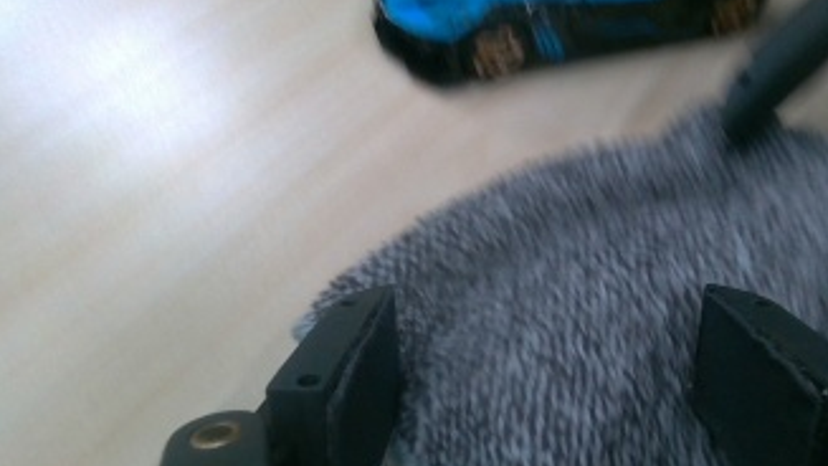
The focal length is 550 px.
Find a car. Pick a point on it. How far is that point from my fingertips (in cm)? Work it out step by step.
Where the fingertips would meet: at (540, 327), depth ≈ 11.4 cm
Car: at (462, 31), depth ≈ 17.0 cm
Forward = object depth - fingertip depth = 17.0 - 11.4 = 5.6 cm
Right of the fingertips ≈ -2.0 cm
Down from the fingertips ≈ -8.8 cm
Total distance = √(forward² + right² + down²) = √(5.6² + (-2.0)² + (-8.8)²) = 10.6 cm
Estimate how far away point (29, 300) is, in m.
0.135
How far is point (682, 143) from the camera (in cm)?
13.3
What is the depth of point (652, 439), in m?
0.087
